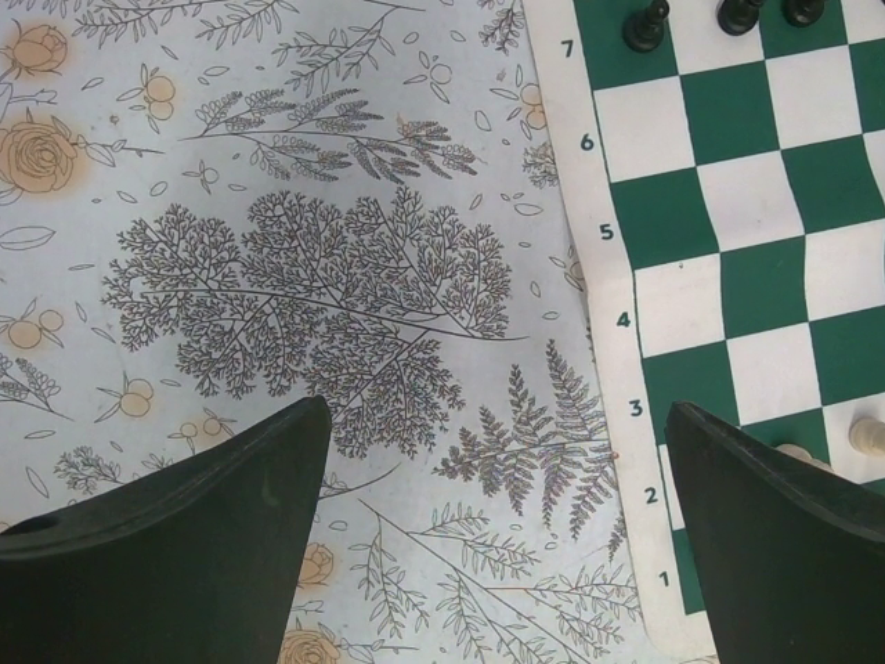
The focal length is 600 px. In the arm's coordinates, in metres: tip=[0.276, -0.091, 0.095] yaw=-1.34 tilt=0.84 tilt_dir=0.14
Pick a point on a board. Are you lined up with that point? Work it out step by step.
Board: at (826, 176)
Spot straight below the gripper: (480, 376)
Error right in the picture ≈ 0.144 m
Error up in the picture ≈ 0.083 m
Picture right, in the arm's axes = (cos(yaw), sin(yaw)) = (cos(-1.34), sin(-1.34)) = (0.229, -0.973)
Picture up, in the arm's axes = (-sin(yaw), cos(yaw)) = (0.973, 0.229)
Move = error right · picture right + error up · picture up = 0.144 · (0.229, -0.973) + 0.083 · (0.973, 0.229) = (0.114, -0.121) m
Goal = tip + move = (0.276, -0.091) + (0.114, -0.121) = (0.390, -0.212) m
Length of the move = √(0.114² + (-0.121)²) = 0.166 m
Lined up (within 0.02 m)? 0.166 ≥ 0.02, so no
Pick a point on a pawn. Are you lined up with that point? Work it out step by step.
Pawn: at (874, 439)
Spot straight below the gripper: (480, 376)
Error right in the picture ≈ 0.162 m
Error up in the picture ≈ -0.026 m
Picture right, in the arm's axes = (cos(yaw), sin(yaw)) = (cos(-1.34), sin(-1.34)) = (0.229, -0.973)
Picture up, in the arm's axes = (-sin(yaw), cos(yaw)) = (0.973, 0.229)
Move = error right · picture right + error up · picture up = 0.162 · (0.229, -0.973) + (-0.026) · (0.973, 0.229) = (0.012, -0.164) m
Goal = tip + move = (0.276, -0.091) + (0.012, -0.164) = (0.288, -0.255) m
Length of the move = √(0.012² + (-0.164)²) = 0.164 m
Lined up (within 0.02 m)? 0.164 ≥ 0.02, so no
